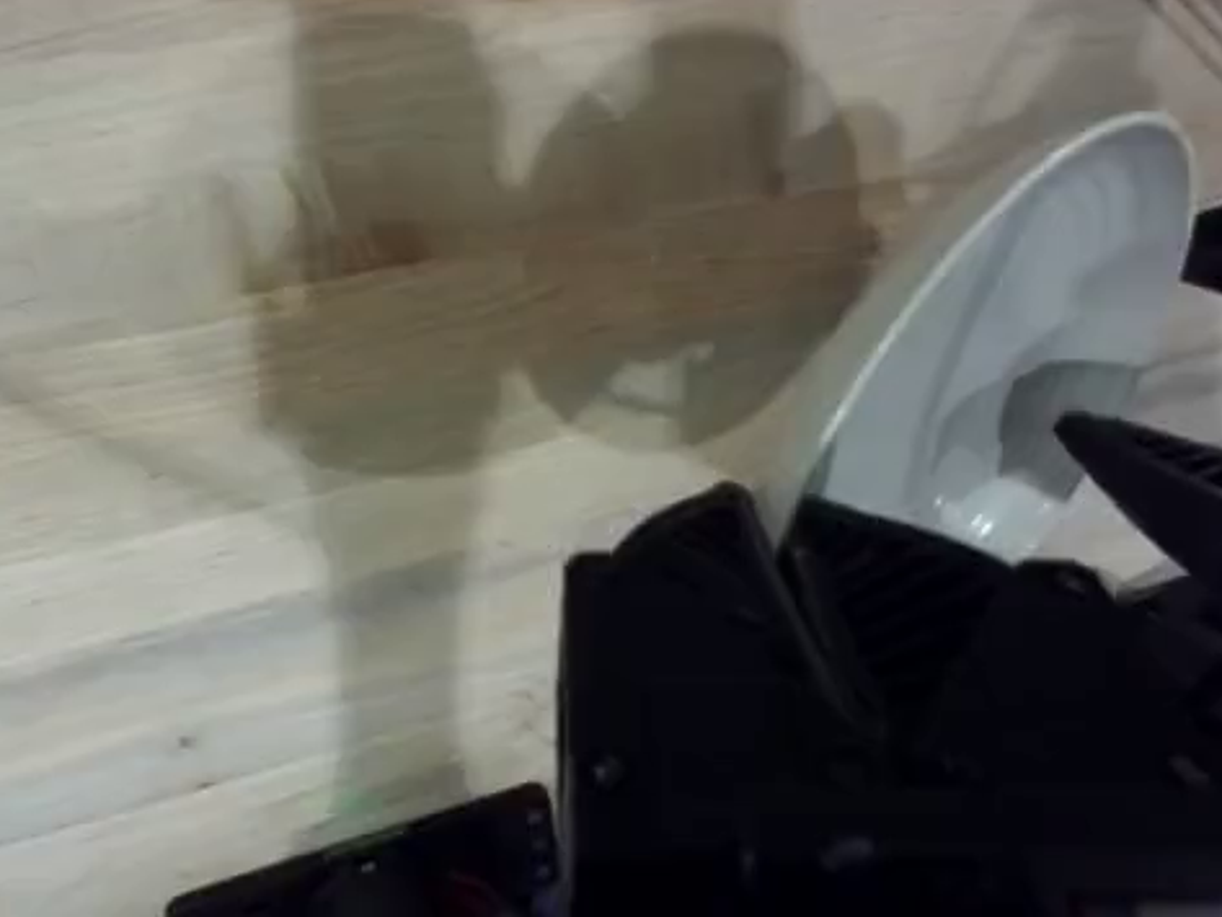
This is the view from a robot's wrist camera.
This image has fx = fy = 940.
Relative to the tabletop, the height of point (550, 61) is 0 millimeters.
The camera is 385 millimeters above the tabletop.
